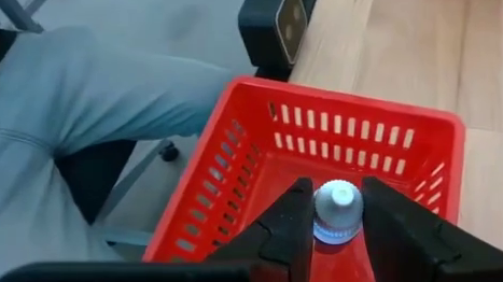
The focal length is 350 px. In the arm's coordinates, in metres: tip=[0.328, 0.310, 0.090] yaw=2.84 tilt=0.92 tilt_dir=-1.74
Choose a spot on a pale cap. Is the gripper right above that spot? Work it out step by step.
Pale cap: at (335, 208)
Spot straight below the gripper: (337, 190)
Gap right in the picture ≈ 0.000 m
Gap up in the picture ≈ -0.008 m
Picture right, in the arm's axes = (cos(yaw), sin(yaw)) = (cos(2.84), sin(2.84)) = (-0.955, 0.297)
Picture up, in the arm's axes = (-sin(yaw), cos(yaw)) = (-0.297, -0.955)
Move = gap right × picture right + gap up × picture up = 0.000 × (-0.955, 0.297) + (-0.008) × (-0.297, -0.955) = (0.002, 0.008) m
Target = tip + move = (0.328, 0.310) + (0.002, 0.008) = (0.330, 0.318) m
Length of the move = √(0.002² + 0.008²) = 0.008 m
Lined up (within 0.02 m)? 0.008 < 0.02, so yes
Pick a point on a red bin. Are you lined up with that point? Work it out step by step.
Red bin: at (278, 129)
Spot straight below the gripper: (337, 190)
Gap right in the picture ≈ -0.035 m
Gap up in the picture ≈ 0.061 m
Picture right, in the arm's axes = (cos(yaw), sin(yaw)) = (cos(2.84), sin(2.84)) = (-0.955, 0.297)
Picture up, in the arm's axes = (-sin(yaw), cos(yaw)) = (-0.297, -0.955)
Move = gap right × picture right + gap up × picture up = -0.035 × (-0.955, 0.297) + 0.061 × (-0.297, -0.955) = (0.015, -0.069) m
Target = tip + move = (0.328, 0.310) + (0.015, -0.069) = (0.343, 0.241) m
Length of the move = √(0.015² + (-0.069)²) = 0.071 m
Lined up (within 0.02 m)? 0.071 ≥ 0.02, so no
